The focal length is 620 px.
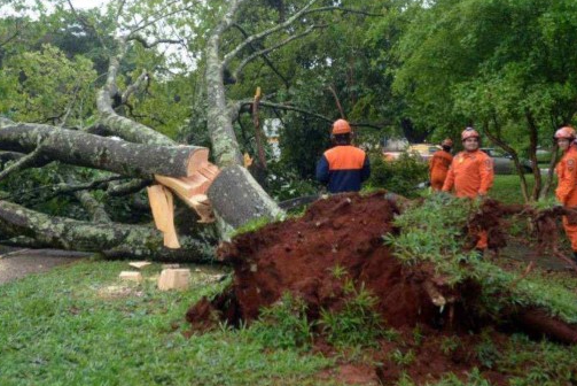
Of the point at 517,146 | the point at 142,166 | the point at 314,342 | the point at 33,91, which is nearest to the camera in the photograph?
the point at 314,342

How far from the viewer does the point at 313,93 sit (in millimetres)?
11173

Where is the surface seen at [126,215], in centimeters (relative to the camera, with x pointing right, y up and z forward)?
(-270, -37, 1033)

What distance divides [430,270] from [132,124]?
5.64m

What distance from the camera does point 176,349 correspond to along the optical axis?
3.94m

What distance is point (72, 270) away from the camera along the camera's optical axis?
698 cm

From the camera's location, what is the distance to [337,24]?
12.0 meters

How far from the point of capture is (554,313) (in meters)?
4.08

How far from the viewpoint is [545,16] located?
7568 mm

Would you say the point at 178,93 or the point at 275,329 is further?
the point at 178,93

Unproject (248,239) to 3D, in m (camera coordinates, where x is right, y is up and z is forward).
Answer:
(-0.29, -0.33, 4.46)

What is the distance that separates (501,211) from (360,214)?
0.95 meters

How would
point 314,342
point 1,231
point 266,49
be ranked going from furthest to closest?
point 266,49 > point 1,231 > point 314,342

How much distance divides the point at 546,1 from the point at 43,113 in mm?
9050

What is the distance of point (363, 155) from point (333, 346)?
3.17m

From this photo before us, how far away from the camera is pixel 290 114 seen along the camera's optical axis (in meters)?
11.3

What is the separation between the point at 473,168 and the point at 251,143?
4872 millimetres

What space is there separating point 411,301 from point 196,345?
1.37 meters

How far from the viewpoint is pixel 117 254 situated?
24.7 feet

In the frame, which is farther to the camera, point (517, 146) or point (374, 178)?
point (517, 146)

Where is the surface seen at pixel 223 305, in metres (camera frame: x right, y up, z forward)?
(-0.48, -0.82, 4.58)

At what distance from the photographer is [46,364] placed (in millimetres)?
3804

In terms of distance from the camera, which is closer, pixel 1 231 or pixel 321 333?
pixel 321 333
